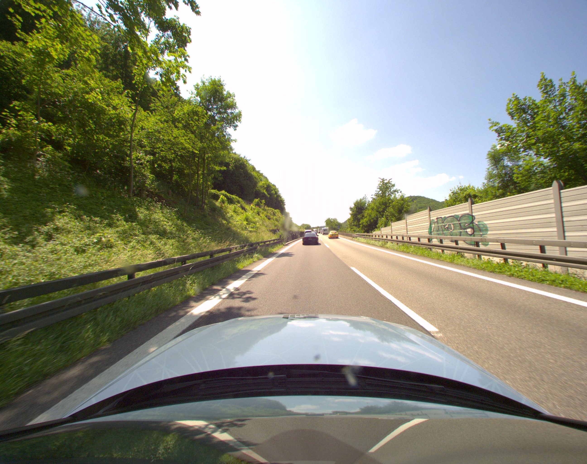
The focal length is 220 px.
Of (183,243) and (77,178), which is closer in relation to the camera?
(183,243)

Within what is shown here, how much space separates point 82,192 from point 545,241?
2035 cm

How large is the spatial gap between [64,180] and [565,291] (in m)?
21.4

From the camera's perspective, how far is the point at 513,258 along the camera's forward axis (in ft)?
25.4

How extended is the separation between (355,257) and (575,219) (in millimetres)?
8130

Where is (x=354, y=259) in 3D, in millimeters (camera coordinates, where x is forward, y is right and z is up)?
(11494, 3004, -1507)

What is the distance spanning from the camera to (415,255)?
1281cm

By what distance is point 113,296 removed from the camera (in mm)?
3816

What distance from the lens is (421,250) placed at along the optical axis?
13341 millimetres

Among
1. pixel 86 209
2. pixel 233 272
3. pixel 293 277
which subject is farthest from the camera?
pixel 86 209

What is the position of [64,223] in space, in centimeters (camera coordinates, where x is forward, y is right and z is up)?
(877, -929, 30)

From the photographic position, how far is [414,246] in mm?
14643

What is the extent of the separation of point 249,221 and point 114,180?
11.7 m

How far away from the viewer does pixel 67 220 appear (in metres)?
9.33

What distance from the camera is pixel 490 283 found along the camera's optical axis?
20.2 ft

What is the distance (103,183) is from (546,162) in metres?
24.5

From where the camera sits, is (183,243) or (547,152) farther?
(183,243)

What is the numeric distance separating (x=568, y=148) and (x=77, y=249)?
1723 centimetres

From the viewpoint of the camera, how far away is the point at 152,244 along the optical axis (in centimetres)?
1052

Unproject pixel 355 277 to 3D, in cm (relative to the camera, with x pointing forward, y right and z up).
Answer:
(720, 189, -151)

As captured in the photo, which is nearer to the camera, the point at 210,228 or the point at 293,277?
the point at 293,277

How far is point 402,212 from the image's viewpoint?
27566mm

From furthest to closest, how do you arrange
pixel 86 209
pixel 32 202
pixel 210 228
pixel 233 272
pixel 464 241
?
pixel 210 228, pixel 464 241, pixel 86 209, pixel 32 202, pixel 233 272
